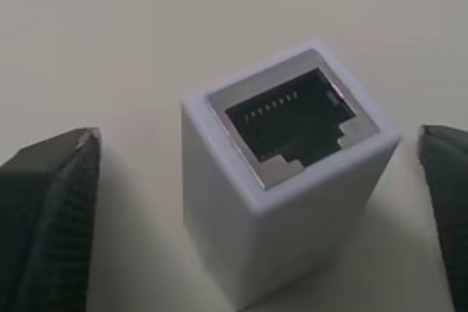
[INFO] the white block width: 3.0 cm
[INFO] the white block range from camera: 8.2 cm
